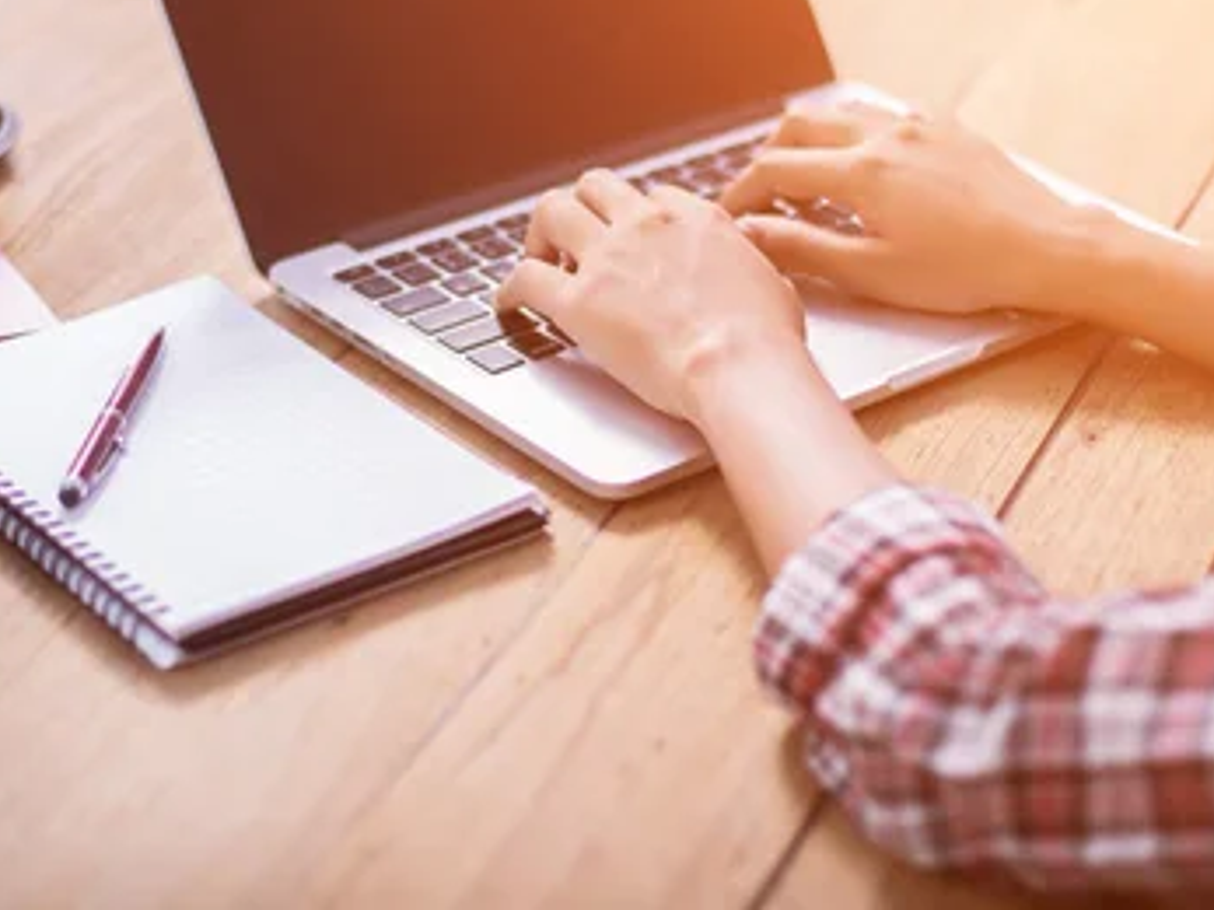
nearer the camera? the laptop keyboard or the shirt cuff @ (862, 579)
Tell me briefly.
Closer: the shirt cuff
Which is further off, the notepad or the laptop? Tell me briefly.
Farther: the laptop
